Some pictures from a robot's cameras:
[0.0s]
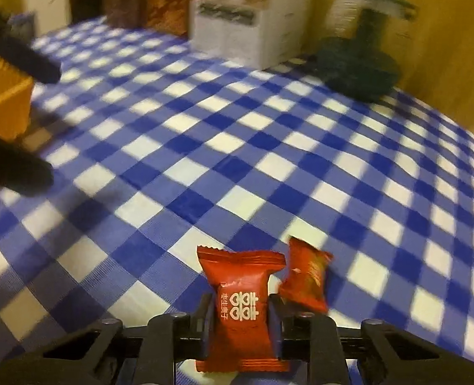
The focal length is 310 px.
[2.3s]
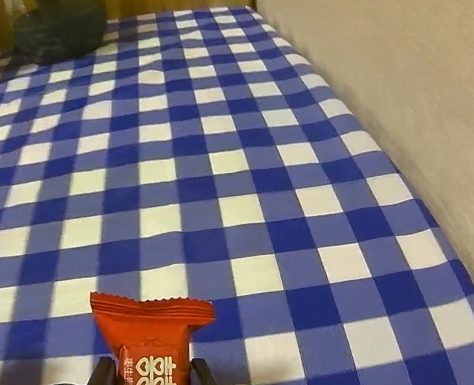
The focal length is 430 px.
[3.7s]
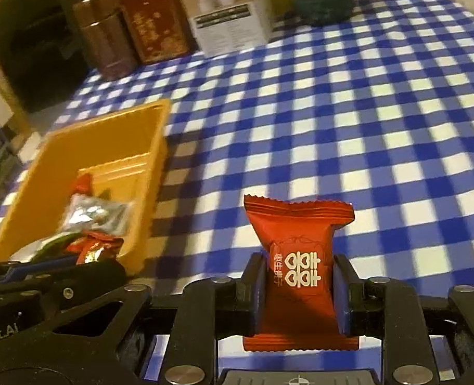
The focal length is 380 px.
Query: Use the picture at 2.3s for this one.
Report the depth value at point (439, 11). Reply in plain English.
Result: That's 0.244 m.
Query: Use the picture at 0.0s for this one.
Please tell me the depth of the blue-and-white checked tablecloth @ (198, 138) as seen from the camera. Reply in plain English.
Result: About 0.264 m.
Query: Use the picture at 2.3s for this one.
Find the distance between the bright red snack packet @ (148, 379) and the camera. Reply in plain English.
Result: Roughly 0.121 m from the viewpoint.
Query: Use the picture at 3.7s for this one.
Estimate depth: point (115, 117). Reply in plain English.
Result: Depth: 0.530 m.
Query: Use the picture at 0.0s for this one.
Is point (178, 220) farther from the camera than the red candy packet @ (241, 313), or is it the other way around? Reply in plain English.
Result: I'd go with point (178, 220).
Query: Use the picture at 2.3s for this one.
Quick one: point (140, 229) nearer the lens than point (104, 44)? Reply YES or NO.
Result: YES.
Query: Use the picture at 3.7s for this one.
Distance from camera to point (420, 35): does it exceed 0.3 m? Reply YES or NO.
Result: YES.
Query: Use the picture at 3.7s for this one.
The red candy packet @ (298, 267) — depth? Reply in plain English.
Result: 0.132 m from the camera.
